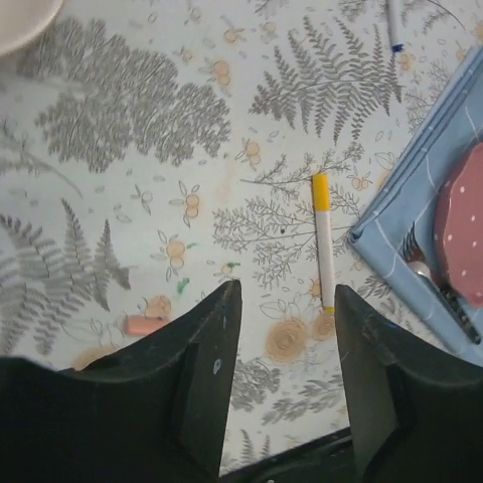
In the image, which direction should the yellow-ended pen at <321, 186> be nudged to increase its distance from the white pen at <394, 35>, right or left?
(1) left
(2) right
1
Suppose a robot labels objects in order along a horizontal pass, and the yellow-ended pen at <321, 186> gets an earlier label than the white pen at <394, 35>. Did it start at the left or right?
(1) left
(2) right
1
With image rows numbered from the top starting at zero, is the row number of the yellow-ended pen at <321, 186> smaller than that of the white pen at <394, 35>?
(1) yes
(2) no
2
